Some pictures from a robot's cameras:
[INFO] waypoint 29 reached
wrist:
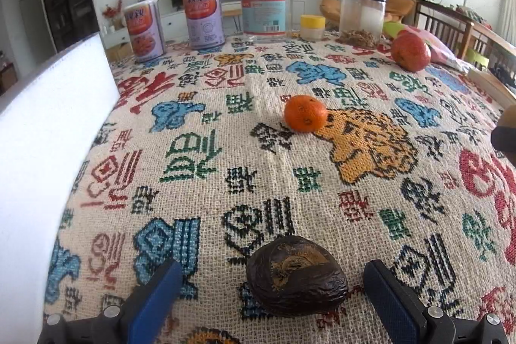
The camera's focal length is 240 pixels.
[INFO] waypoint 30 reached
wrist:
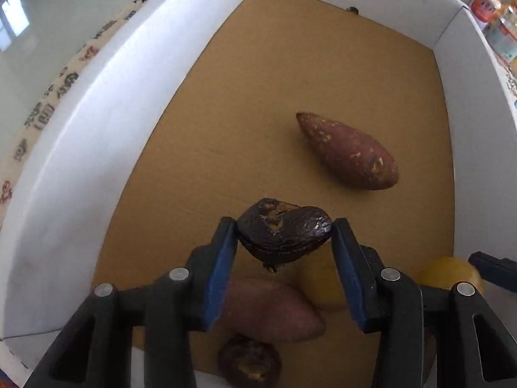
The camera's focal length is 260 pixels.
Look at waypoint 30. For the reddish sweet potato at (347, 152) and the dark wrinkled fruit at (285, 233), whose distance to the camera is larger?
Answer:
the reddish sweet potato
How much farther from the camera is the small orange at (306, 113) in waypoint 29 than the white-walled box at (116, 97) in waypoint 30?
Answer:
36 millimeters
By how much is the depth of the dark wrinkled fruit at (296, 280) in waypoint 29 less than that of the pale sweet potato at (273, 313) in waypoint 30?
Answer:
42 millimeters
